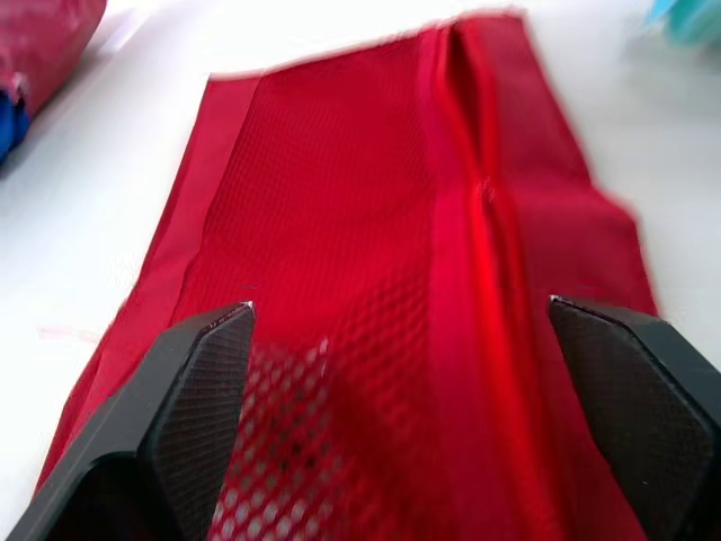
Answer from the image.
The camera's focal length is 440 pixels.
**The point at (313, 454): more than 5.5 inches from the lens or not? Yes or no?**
no

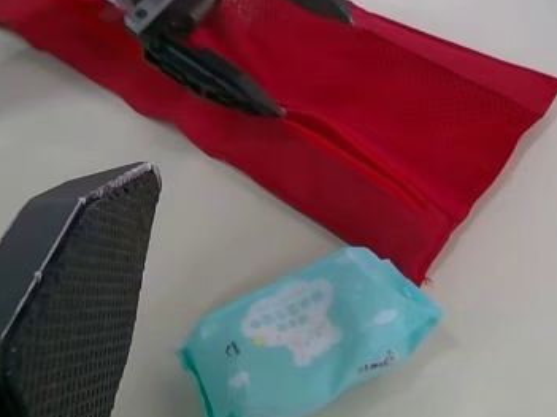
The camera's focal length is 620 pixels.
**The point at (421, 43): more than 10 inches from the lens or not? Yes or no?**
yes

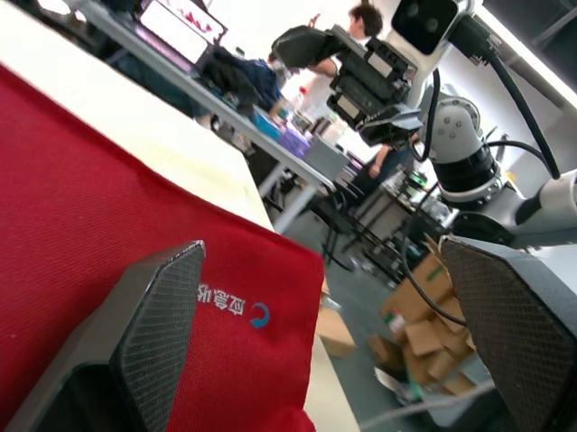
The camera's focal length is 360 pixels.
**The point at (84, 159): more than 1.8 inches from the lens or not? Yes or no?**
yes

